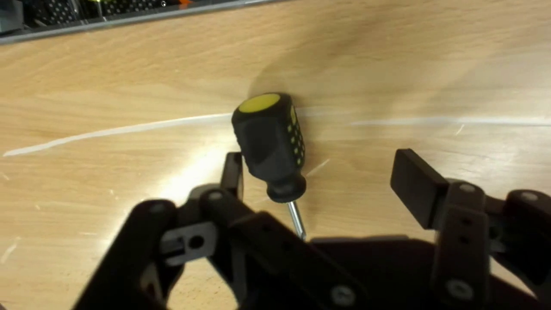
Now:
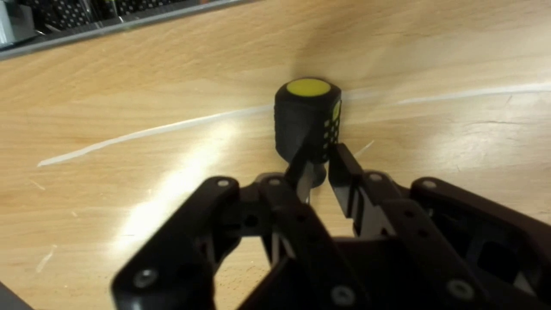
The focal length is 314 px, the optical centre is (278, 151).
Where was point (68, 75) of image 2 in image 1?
[34, 70]
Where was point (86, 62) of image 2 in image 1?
[51, 58]
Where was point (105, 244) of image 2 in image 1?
[69, 240]
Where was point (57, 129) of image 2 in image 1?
[23, 121]
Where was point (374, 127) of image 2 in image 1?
[329, 145]
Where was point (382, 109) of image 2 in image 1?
[336, 128]
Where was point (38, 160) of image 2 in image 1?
[4, 150]
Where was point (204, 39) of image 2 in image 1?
[163, 45]
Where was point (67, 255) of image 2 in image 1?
[31, 248]
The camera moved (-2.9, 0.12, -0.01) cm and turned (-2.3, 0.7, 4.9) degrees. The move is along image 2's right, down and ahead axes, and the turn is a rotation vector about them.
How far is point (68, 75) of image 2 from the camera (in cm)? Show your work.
Match in image 1: (34, 70)
Lens distortion: small
With the camera's turn undone = (34, 70) rotated by (2.3, -0.7, -4.9) degrees = (19, 77)
Shift in x = 19 − 68 = -49 px
Pixels from centre = 19 − 278 = -259 px
Depth = (focal length × move right − pixels from centre × move ahead) / shift = (314 × (-2.9) − (-259) × (-0.01)) / (-49) = (-910.6 − 2.59) / (-49) = -913.19 / (-49) = 18.6 cm
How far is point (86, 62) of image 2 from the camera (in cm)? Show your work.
Match in image 1: (51, 58)
Lens distortion: small
With the camera's turn undone = (51, 58) rotated by (2.3, -0.7, -4.9) degrees = (35, 64)
Shift in x = 35 − 86 = -51 px
Pixels from centre = 35 − 278 = -243 px
Depth = (focal length × move right − pixels from centre × move ahead) / shift = (314 × (-2.9) − (-243) × (-0.01)) / (-51) = (-910.6 − 2.43) / (-51) = -913.03 / (-51) = 17.9 cm
